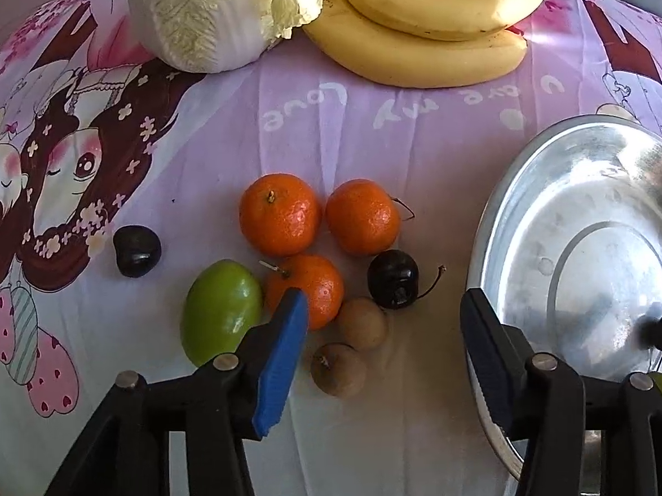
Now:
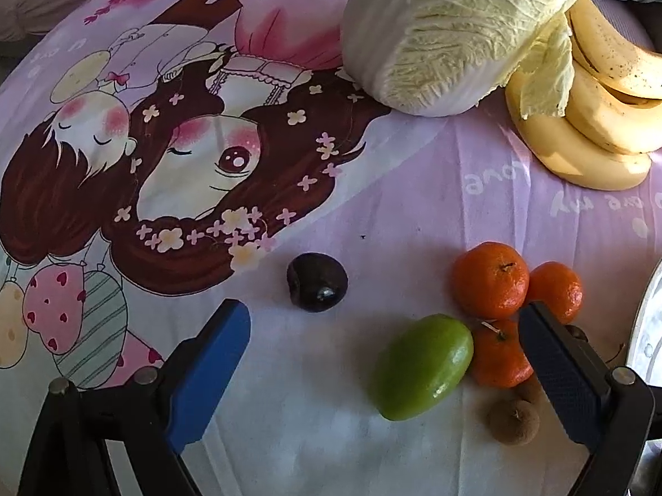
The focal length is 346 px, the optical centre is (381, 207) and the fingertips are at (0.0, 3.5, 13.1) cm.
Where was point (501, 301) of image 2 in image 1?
[272, 235]
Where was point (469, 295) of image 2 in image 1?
[247, 234]
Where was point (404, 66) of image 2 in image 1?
[171, 36]
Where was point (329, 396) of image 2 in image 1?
[163, 352]
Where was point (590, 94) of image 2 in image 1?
out of view
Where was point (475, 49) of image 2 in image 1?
out of view
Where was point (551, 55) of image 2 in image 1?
out of view
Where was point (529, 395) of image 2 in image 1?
[348, 338]
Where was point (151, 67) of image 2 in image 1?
[30, 109]
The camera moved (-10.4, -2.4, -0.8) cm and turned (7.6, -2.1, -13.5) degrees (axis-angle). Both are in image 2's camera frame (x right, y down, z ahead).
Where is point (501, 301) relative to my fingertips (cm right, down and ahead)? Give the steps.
In image 1: (272, 235)
Lens distortion: small
With the camera's turn undone = (272, 235) rotated by (-7.6, 2.1, 13.5) degrees = (275, 256)
Parallax in x = 275 - 501 = -226 px
Pixels from centre = 275 - 381 = -106 px
Depth = (focal length * move right - pixels from centre * move ahead) / parallax = (346 * (-10.4) - (-106) * (-0.8)) / (-226) = (-3598.4 - 84.8) / (-226) = -3683.2 / (-226) = 16.3 cm
Right of the camera ~ 6.0 cm
Down from the camera ~ 4.7 cm
Offset = (right, down, depth) - fingertips = (6.0, 4.7, 16.3) - (0.0, 3.5, 13.1) = (6.0, 1.2, 3.2) cm
Would the fingertips close on that exact spot? no
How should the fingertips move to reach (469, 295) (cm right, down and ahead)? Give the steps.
In image 1: (247, 234)
Lens distortion: small
With the camera's turn undone = (247, 234) rotated by (-7.6, 2.1, 13.5) degrees = (252, 249)
Parallax in x = 252 - 469 = -217 px
Pixels from centre = 252 - 381 = -129 px
Depth = (focal length * move right - pixels from centre * move ahead) / parallax = (346 * (-10.4) - (-129) * (-0.8)) / (-217) = (-3598.4 - 103.2) / (-217) = -3701.6 / (-217) = 17.1 cm
Right of the camera ~ 4.6 cm
Down from the camera ~ 4.5 cm
Offset = (right, down, depth) - fingertips = (4.6, 4.5, 17.1) - (0.0, 3.5, 13.1) = (4.6, 1.0, 4.0) cm
Would the fingertips close on that exact spot? no
